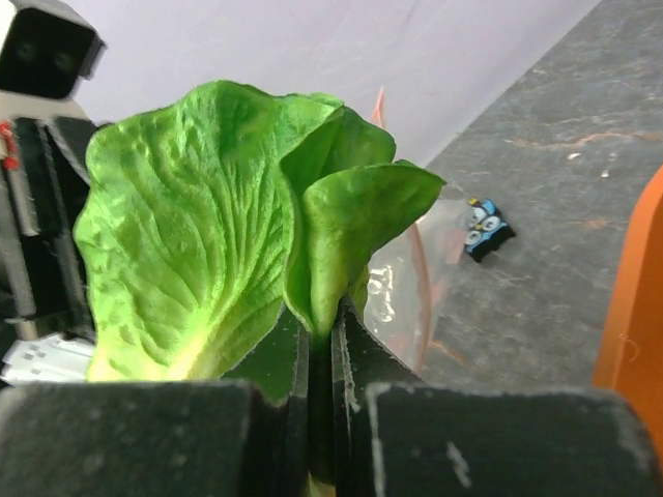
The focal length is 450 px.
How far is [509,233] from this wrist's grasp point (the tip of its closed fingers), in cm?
34.4

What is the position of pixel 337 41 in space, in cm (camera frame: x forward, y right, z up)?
(59.7, 0.8, 27.6)

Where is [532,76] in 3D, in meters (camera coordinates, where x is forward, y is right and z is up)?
(0.577, 0.260, 0.223)

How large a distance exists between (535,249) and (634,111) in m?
0.169

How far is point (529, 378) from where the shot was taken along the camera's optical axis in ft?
1.146

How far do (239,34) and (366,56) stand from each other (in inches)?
6.73

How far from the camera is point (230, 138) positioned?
13.4 cm

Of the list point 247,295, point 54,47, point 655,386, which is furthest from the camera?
point 54,47

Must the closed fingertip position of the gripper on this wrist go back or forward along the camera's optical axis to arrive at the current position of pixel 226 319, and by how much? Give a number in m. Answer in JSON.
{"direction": "back", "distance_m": 0.024}

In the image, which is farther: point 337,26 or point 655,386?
point 337,26

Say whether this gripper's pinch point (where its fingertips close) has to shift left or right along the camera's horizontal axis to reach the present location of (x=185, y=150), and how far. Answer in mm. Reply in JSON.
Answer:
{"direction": "left", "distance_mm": 41}

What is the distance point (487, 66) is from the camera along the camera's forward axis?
25.86 inches

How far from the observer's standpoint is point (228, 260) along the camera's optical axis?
0.428 feet

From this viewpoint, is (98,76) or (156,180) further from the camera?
(98,76)

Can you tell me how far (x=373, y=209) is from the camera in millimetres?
116

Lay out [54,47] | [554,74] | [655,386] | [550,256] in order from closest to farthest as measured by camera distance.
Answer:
[655,386], [54,47], [550,256], [554,74]

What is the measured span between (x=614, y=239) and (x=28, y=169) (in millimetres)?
405

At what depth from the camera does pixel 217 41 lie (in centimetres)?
56.4

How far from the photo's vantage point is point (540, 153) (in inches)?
19.13

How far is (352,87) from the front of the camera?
0.630 m

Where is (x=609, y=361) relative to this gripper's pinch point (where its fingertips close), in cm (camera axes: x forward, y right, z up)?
(0.8, 10.1, -2.3)

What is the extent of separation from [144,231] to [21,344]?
0.428 meters

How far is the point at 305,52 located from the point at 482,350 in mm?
437

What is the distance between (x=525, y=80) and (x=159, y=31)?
46.8 cm

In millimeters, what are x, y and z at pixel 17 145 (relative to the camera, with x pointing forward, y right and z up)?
(184, -131, 43)

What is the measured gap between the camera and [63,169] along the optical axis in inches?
7.70

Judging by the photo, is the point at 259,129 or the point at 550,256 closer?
the point at 259,129
